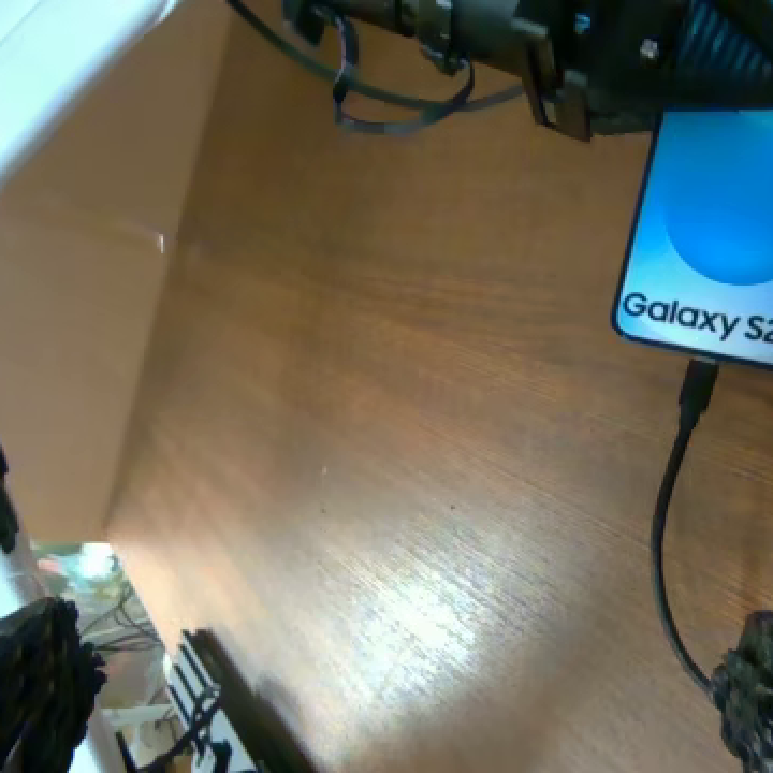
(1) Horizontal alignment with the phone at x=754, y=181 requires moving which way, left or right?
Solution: Should be right.
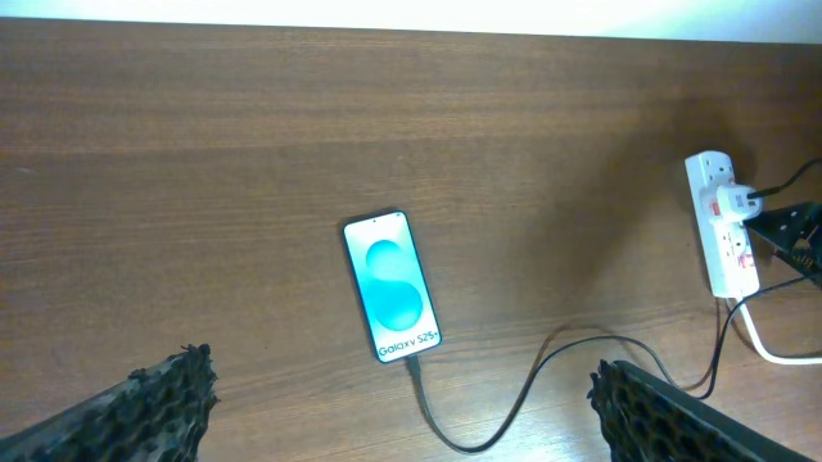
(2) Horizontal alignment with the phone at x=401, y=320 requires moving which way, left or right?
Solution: Should be left.
